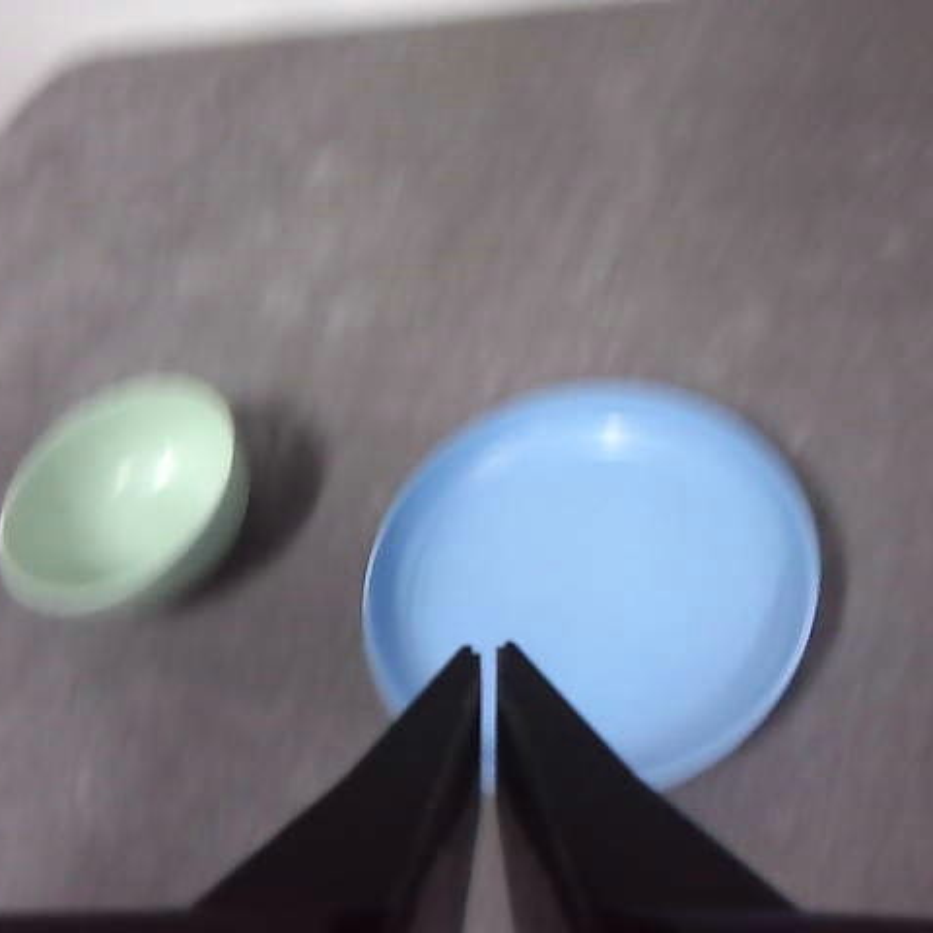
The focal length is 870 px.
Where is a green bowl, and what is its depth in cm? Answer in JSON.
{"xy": [125, 504], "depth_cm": 50.8}
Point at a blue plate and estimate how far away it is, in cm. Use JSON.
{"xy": [617, 529], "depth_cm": 41.6}
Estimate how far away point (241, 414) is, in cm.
54.0
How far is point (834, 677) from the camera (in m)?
0.353
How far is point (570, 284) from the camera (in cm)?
52.1
